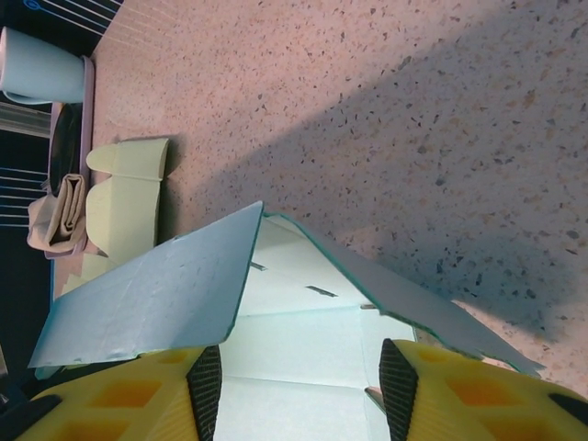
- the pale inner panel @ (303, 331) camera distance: 0.20 metres
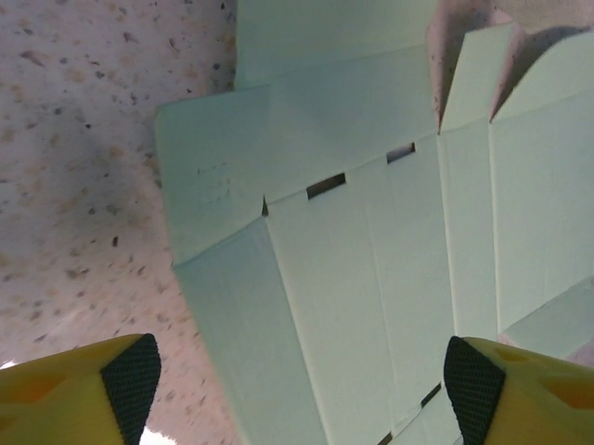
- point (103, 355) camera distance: 0.08 metres
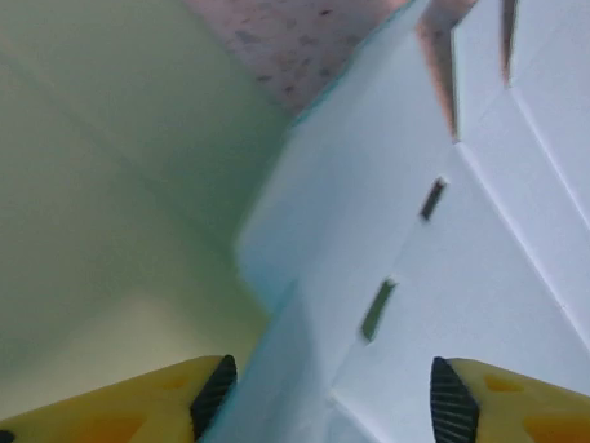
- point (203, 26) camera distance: 0.13 metres
